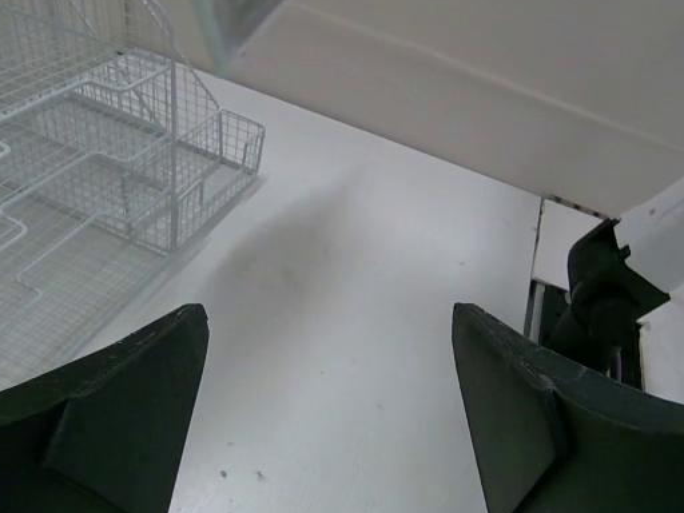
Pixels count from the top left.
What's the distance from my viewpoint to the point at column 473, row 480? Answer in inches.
I'd estimate 17 inches.
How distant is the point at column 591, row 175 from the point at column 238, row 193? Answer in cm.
My estimate is 49 centimetres.
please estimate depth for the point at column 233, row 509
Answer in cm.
Close to 37 centimetres.
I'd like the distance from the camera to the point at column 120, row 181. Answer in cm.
I'd estimate 61 centimetres.
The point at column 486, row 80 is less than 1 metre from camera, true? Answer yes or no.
yes
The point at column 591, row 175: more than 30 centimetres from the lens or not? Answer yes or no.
yes
